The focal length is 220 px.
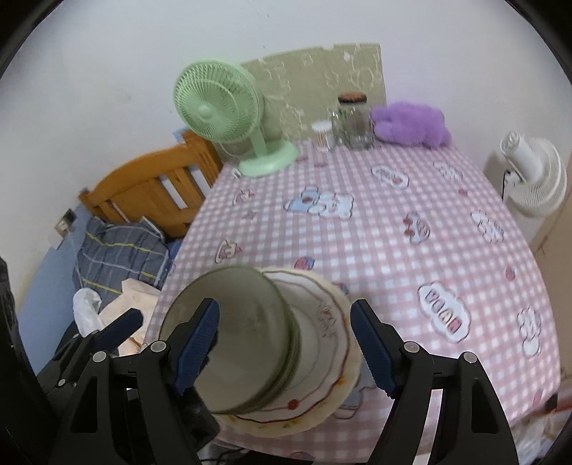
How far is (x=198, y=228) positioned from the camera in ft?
1.51

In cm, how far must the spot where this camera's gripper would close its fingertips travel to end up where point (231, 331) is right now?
5.4

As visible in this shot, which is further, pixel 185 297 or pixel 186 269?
pixel 186 269

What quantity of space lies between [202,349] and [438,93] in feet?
2.47

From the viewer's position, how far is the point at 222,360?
0.14 meters

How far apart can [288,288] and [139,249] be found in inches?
33.12

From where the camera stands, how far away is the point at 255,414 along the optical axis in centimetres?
16.8

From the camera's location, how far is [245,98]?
0.35 metres

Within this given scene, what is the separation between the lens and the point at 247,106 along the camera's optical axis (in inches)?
14.26

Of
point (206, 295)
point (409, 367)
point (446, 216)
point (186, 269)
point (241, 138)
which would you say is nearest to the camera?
point (409, 367)

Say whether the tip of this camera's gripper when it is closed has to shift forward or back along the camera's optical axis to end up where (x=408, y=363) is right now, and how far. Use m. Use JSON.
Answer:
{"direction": "back", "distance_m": 0.066}

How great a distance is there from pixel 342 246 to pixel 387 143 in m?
0.37

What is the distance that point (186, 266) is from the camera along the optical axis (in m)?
0.40

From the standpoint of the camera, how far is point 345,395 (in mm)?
170

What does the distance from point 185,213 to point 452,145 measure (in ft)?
3.37

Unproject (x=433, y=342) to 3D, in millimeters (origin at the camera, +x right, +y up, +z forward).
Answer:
(183, -118, 204)

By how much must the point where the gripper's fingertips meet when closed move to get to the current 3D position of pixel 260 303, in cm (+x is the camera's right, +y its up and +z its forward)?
(-1.8, -0.6, 2.8)

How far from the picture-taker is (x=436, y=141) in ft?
1.40

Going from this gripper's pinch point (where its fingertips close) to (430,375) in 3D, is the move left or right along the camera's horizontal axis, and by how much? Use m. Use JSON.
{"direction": "right", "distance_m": 0.050}

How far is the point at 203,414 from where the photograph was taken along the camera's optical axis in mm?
61

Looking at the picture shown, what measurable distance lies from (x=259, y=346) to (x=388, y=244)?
26.0 cm

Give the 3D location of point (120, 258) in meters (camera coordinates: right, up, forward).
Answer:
(-0.715, -0.056, 0.767)

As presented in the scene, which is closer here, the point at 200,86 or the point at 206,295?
the point at 206,295

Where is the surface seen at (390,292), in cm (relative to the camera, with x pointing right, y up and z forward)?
(14.2, -6.3, 26.5)

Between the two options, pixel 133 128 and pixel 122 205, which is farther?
pixel 122 205

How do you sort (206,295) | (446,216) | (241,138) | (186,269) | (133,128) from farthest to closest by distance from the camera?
(133,128)
(241,138)
(186,269)
(446,216)
(206,295)

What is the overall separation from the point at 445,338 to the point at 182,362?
0.28 metres
